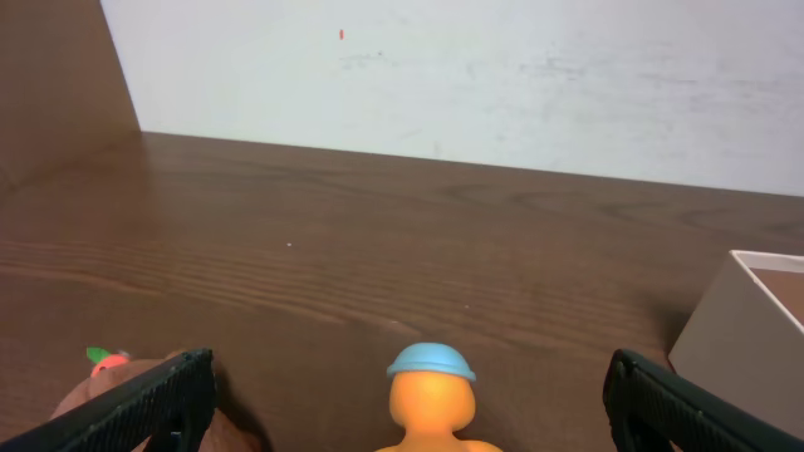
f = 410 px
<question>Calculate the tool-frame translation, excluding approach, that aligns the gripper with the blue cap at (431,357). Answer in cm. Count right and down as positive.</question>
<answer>(1.6, 10.1)</answer>
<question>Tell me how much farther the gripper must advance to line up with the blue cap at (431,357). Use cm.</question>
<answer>11.0</answer>
